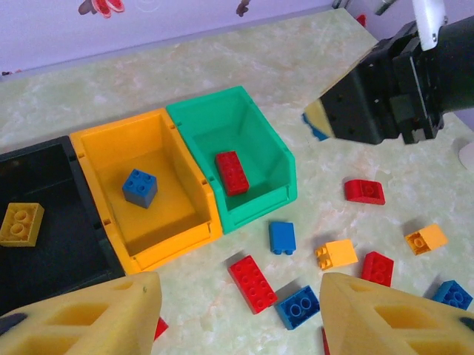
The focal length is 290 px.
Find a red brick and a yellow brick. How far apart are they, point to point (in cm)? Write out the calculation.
Red brick: pixel (232, 173), depth ≈ 42.1 cm
Yellow brick: pixel (21, 223), depth ≈ 33.3 cm
Offset across the image ≈ 25.1 cm
Depth offset = 42.1 − 33.3 = 8.8 cm
Distance = √(offset across the image² + depth offset²) = √(25.1² + 8.8²) = 26.6 cm
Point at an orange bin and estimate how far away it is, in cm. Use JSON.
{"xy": [178, 214], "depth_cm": 39.7}
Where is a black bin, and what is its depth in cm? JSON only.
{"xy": [59, 259], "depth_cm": 34.3}
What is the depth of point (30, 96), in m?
0.45
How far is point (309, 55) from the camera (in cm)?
62.4
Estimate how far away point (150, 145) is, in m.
0.42
